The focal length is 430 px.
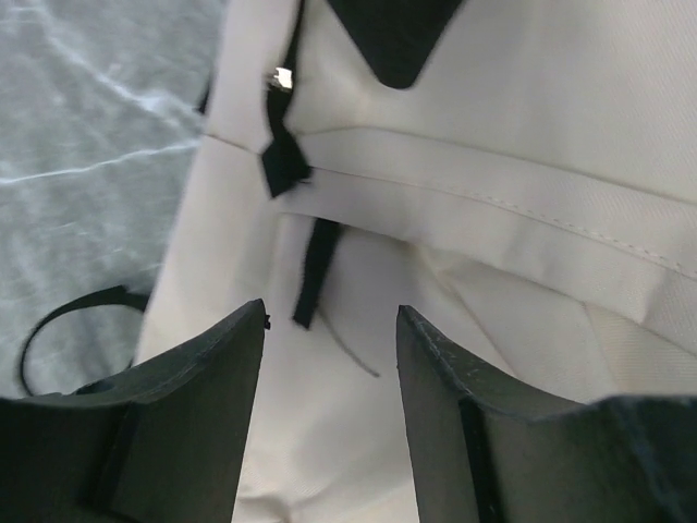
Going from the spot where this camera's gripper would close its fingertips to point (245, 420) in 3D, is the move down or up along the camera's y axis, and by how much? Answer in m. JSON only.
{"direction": "down", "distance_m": 0.028}

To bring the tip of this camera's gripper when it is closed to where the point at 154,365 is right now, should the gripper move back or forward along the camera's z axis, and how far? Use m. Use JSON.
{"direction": "back", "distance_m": 0.059}

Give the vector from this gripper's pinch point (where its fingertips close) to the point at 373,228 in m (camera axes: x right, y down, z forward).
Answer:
(0.016, -0.031, 0.010)

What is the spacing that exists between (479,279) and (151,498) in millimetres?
121

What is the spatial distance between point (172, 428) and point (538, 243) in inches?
4.78

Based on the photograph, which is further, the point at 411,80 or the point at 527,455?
the point at 411,80

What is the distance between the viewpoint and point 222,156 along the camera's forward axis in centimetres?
20.2

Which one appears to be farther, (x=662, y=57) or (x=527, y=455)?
(x=662, y=57)

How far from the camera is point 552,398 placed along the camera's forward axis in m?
0.075

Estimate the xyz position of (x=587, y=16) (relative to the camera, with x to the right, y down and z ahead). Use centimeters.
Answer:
(7.9, -8.2, 13.9)

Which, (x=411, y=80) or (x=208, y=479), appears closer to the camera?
(x=208, y=479)

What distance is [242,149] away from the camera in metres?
0.197

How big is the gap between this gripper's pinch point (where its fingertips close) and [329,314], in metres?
0.034

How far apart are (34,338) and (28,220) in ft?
0.250

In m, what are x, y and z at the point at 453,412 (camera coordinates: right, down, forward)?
(0.018, 0.025, 0.071)

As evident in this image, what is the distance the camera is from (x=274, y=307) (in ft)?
0.629

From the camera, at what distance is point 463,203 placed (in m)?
0.148

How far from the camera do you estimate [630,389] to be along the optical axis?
137mm

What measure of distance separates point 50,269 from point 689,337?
321 millimetres

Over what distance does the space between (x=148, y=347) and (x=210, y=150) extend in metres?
0.104

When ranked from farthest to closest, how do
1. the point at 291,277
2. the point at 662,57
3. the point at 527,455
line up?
the point at 291,277 → the point at 662,57 → the point at 527,455

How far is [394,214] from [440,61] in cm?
6.0

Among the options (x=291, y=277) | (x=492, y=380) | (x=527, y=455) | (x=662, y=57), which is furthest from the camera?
(x=291, y=277)

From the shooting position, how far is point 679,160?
0.132 meters

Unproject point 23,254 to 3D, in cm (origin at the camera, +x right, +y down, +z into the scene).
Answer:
(-20.7, -0.6, 26.9)

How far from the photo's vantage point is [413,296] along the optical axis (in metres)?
0.167

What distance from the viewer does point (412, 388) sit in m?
0.115
